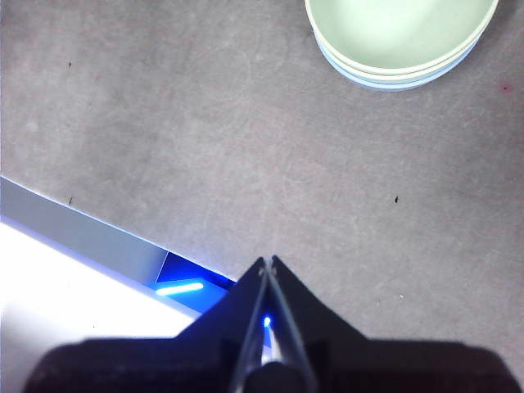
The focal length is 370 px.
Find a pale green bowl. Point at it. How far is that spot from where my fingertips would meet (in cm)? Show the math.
Where the fingertips would meet: pixel (268, 266), depth ≈ 13.4 cm
Pale green bowl: pixel (381, 37), depth ≈ 34.8 cm
Ahead = object depth - fingertip depth = 34.8 - 13.4 = 21.4 cm
Right of the fingertips ≈ 10.6 cm
Down from the fingertips ≈ -17.4 cm
Distance = sqrt(ahead^2 + right^2 + down^2) = sqrt(21.4^2 + 10.6^2 + (-17.4)^2) = 29.5 cm
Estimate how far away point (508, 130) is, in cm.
32.0
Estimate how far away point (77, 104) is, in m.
0.42
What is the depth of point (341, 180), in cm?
35.1
